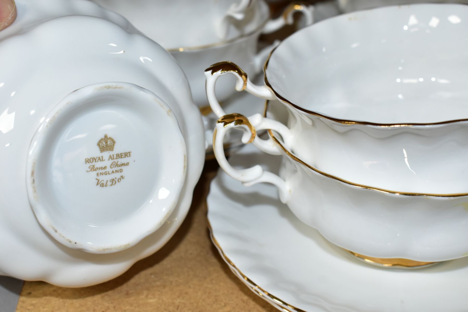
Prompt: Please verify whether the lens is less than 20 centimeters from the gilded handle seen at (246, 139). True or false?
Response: false

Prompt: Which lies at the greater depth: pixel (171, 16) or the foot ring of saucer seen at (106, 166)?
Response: pixel (171, 16)

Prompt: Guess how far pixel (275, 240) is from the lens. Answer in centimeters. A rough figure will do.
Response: 27

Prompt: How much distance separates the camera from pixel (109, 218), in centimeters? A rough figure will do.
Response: 24

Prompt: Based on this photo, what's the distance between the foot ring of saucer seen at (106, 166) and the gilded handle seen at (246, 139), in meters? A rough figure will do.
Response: 0.05

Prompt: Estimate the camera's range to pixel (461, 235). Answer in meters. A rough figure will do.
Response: 0.23

